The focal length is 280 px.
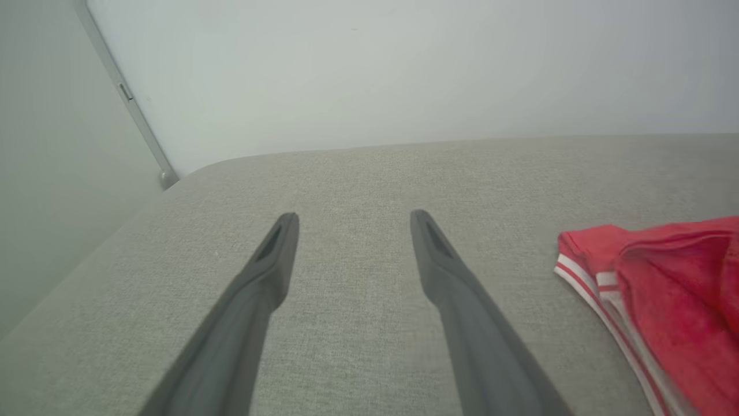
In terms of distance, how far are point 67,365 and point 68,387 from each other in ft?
0.07

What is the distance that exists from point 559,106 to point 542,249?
483mm

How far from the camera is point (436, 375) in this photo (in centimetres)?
17.0

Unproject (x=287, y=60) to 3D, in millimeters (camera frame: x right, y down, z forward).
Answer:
(-174, -290, 595)

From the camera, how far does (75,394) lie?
18.1 centimetres

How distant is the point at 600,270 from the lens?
0.18 m

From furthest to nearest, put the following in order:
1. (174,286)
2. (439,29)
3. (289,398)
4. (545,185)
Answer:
(439,29) > (545,185) > (174,286) > (289,398)

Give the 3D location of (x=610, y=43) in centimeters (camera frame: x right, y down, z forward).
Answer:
(44.3, -28.5, 50.0)

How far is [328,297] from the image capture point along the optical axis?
219 millimetres

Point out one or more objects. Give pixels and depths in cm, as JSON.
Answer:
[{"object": "garment", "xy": [670, 300], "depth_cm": 15.2}]

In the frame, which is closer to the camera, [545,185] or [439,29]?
[545,185]

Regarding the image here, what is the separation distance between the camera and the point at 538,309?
19.1cm

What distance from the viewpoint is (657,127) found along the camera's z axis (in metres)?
0.57

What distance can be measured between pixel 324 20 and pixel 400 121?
252mm

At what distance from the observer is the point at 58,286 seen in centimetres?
28.2

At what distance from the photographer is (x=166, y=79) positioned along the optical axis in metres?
0.65

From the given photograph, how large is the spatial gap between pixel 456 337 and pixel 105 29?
91.3cm

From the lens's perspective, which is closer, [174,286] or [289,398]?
[289,398]
